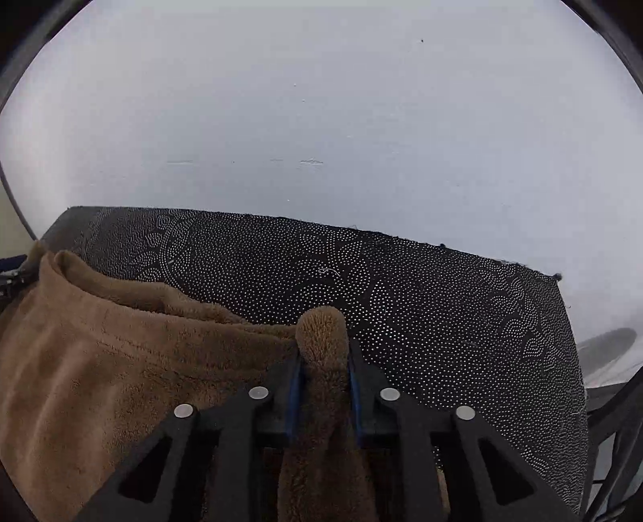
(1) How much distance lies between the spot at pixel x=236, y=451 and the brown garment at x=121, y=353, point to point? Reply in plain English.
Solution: 164 millimeters
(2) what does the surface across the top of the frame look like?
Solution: It's a plain, pale white-grey surface with a few small marks and scuffs.
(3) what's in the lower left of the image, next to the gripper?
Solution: It's a piece of soft, fuzzy brown fabric.
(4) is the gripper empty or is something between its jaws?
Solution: It's not empty, a bunched-up fold of fabric is between the jaws.
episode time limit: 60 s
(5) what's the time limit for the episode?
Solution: The episode time limit is 60 s.
